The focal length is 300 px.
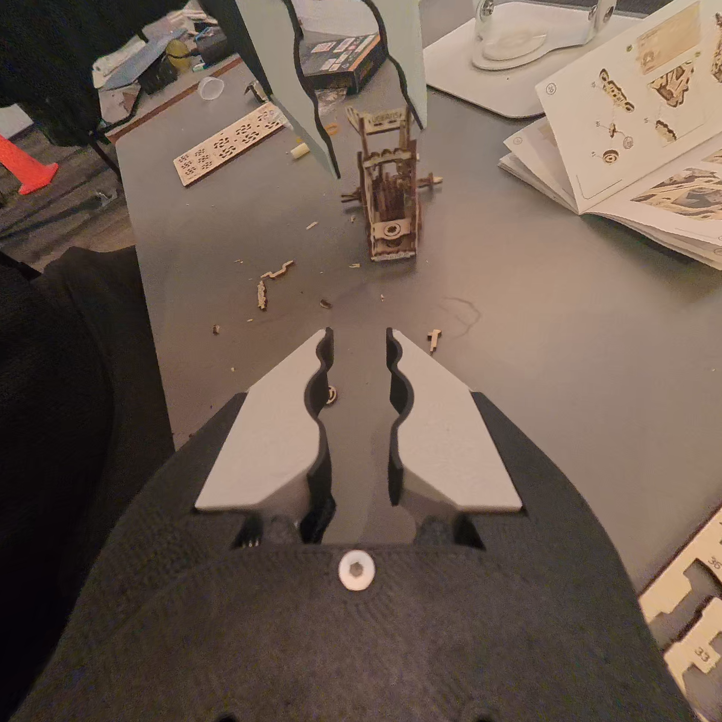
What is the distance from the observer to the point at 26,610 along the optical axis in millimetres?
185

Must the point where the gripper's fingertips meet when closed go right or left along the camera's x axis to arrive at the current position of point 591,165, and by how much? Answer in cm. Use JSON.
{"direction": "right", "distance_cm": 15.7}

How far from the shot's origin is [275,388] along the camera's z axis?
9.4cm

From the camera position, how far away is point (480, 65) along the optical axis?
0.324 m

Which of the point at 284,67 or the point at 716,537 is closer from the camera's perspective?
the point at 716,537

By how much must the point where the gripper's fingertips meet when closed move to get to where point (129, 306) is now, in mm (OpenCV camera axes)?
(-239, -41, 159)

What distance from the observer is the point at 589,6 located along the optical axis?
336 millimetres

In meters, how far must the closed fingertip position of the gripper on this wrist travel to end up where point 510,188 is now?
0.197

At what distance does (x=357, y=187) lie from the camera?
29.6cm

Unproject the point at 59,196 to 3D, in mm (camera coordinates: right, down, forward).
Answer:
(-2377, -1293, 2386)

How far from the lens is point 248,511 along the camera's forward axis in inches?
2.45

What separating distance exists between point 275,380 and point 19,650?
26.8cm

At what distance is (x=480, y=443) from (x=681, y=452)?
0.447 ft

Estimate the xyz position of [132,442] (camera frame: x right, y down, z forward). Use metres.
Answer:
(-0.175, 0.062, 0.232)

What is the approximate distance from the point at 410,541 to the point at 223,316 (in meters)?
0.227

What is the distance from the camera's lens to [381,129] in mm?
227

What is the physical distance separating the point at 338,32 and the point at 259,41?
1.591 ft

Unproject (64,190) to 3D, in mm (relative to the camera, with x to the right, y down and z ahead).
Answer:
(-2358, -1361, 2412)

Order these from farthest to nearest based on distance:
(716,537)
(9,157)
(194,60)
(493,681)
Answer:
(9,157), (194,60), (716,537), (493,681)

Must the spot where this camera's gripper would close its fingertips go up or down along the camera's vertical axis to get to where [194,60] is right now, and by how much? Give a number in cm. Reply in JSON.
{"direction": "up", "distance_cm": 59.9}

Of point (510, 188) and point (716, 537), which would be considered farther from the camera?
point (510, 188)

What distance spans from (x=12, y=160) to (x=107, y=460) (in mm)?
3814

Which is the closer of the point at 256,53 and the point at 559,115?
the point at 256,53

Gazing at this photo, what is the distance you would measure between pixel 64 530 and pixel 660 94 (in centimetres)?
48.6

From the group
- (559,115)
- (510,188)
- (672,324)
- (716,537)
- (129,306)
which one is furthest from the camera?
(129,306)

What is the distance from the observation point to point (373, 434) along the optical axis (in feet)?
0.603

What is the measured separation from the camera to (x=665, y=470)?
0.458 ft
